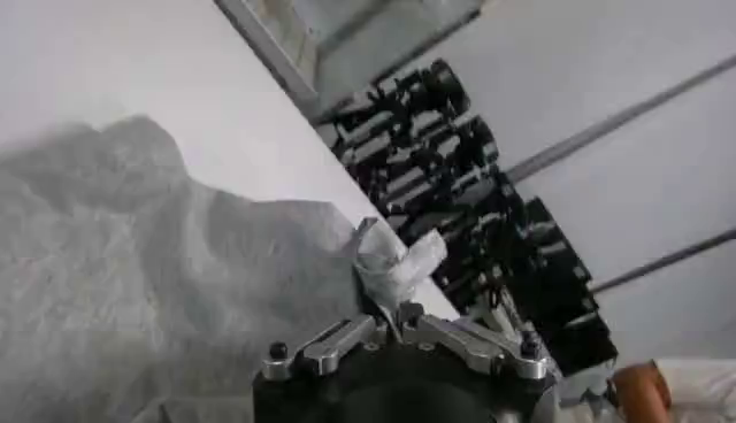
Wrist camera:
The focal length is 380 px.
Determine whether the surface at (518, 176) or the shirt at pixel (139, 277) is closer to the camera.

It looks like the shirt at pixel (139, 277) is nearer.

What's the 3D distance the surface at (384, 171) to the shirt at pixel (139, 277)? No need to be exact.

My estimate is 1.1 metres.

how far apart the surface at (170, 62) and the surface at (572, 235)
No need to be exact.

Close to 2.3 metres.

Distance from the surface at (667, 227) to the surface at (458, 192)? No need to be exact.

~1.6 metres

